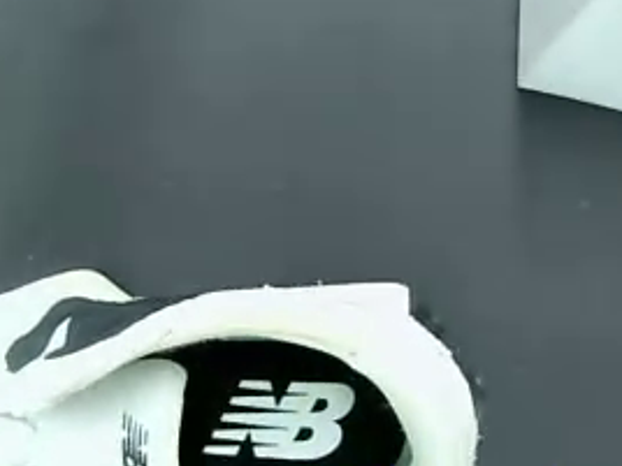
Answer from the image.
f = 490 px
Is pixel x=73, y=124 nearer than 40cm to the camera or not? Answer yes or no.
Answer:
yes
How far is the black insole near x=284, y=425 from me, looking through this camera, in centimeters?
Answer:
around 17cm
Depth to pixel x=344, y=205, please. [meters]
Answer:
around 0.23m
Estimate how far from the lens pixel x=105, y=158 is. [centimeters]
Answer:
around 24cm
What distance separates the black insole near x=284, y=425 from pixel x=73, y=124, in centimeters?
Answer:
around 20cm
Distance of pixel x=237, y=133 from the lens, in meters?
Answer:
around 0.24m
